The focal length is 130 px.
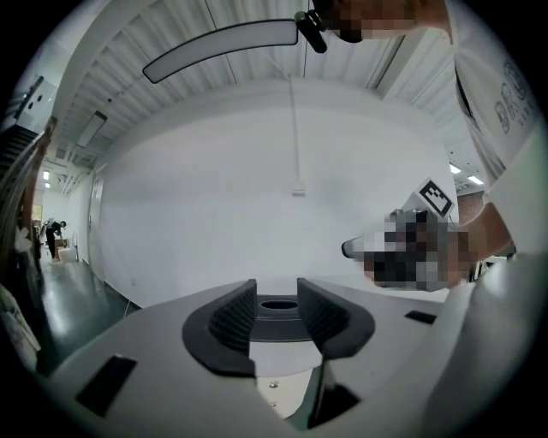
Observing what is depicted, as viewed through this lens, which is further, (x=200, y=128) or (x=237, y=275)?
(x=200, y=128)

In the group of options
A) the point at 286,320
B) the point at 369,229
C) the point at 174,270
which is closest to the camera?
the point at 286,320

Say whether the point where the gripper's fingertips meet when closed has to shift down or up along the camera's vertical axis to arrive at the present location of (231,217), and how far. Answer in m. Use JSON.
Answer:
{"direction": "up", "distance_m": 0.049}

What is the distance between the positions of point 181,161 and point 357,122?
1.564 m

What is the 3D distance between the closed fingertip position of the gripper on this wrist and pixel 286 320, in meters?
0.273

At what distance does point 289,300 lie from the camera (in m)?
0.364

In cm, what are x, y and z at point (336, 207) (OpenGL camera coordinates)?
(40.3, 6.4, -80.4)

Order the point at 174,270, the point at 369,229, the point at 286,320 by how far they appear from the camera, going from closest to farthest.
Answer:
the point at 286,320 < the point at 369,229 < the point at 174,270

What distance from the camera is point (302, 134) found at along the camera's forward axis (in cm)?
86.4

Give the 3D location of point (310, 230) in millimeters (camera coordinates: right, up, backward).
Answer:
(227, -86, -807)

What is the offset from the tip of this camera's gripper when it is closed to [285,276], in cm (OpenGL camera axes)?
(6.1, -33.6, -68.5)

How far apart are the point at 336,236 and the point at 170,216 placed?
1.293 m

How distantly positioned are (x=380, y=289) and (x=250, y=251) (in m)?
0.993

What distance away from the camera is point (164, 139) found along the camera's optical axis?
3.306ft

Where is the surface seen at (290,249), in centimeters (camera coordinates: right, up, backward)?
(10.1, -20.7, -80.8)

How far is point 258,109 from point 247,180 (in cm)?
67.4

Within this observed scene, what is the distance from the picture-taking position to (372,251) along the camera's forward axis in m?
0.144

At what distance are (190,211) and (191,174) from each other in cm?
31.5

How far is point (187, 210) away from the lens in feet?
2.964

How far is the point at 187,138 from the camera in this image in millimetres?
967

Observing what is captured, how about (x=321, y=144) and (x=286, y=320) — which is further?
(x=321, y=144)

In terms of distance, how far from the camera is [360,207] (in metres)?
0.788

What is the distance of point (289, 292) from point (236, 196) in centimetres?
74.3

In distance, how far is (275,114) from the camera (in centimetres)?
89.9

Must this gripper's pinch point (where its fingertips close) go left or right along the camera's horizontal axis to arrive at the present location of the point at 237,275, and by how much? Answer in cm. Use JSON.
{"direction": "left", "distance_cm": 26.4}

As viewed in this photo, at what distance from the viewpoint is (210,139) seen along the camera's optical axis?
93.5cm
